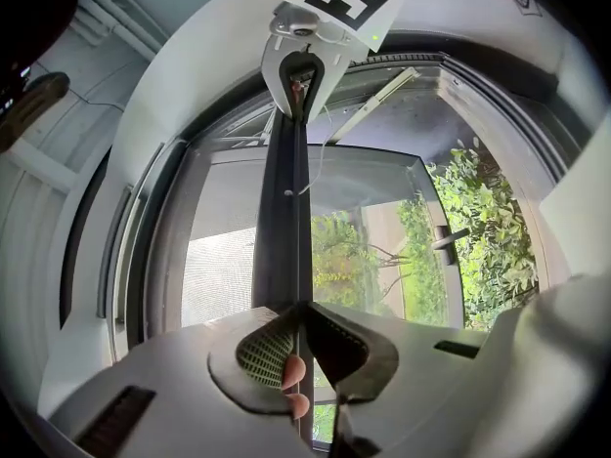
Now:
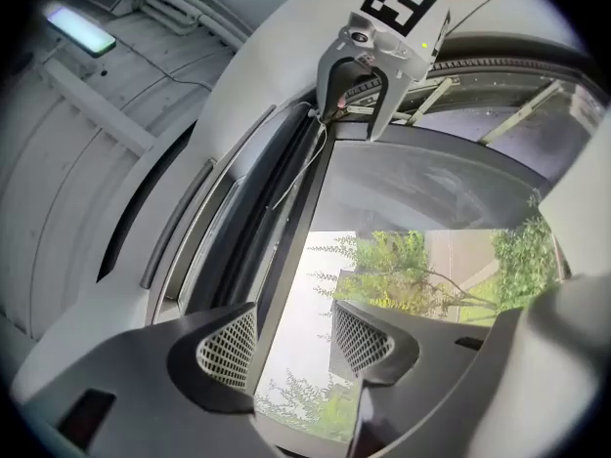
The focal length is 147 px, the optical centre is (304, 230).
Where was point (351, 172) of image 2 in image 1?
[216, 193]
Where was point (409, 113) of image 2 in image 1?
[257, 135]
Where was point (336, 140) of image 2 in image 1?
[211, 164]
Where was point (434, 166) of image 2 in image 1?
hidden
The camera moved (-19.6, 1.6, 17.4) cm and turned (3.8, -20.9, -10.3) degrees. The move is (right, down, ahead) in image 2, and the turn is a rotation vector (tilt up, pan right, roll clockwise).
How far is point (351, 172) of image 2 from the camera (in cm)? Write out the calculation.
Same point in image 1: (216, 193)
Lens distortion: too large to triangulate
Estimated depth ≈ 32.4 cm
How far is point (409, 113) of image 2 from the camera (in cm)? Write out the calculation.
Same point in image 1: (257, 135)
Lens distortion: too large to triangulate
Estimated depth ≈ 26.4 cm
